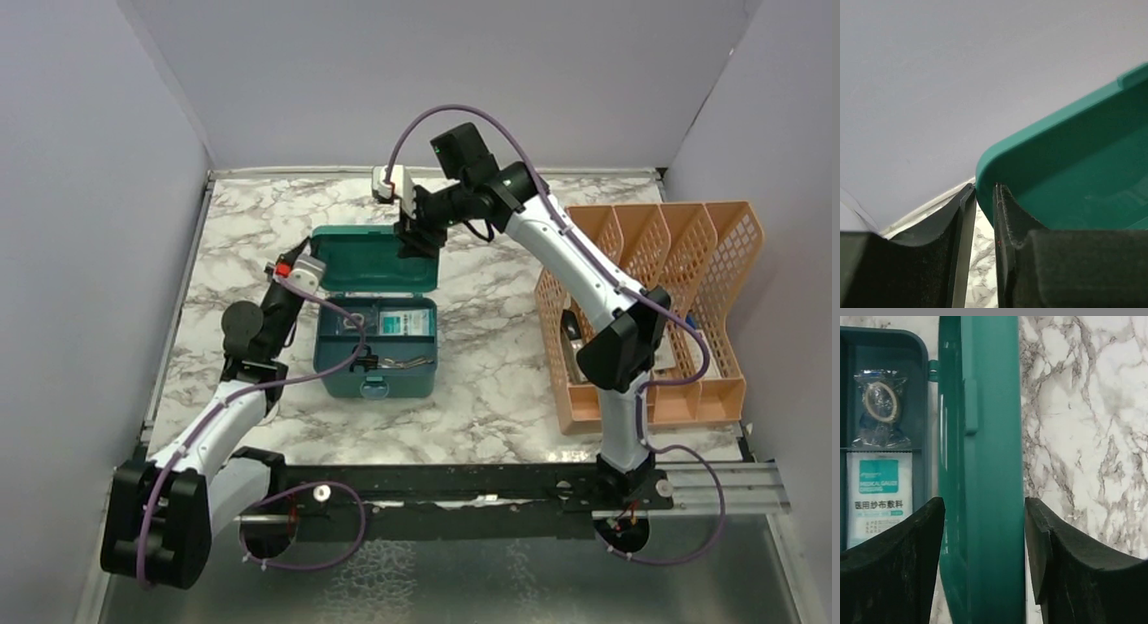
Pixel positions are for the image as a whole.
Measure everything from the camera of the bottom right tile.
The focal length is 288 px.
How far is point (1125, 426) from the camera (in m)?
0.431
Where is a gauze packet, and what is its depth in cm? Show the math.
Location: (878, 509)
Edge pixels: (847, 499), (912, 499)
Span in the image = 912 - 847 = 65 px
True span ≈ 5.8 cm
Distance from the camera = focal length · true span / span in the image = 288 · 5.8 / 65 = 25.7 cm
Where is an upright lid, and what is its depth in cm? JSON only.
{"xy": [981, 399], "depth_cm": 11.2}
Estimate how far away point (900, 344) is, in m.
0.271
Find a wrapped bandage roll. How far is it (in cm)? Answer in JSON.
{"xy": [879, 407], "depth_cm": 26.3}
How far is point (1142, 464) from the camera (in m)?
0.433
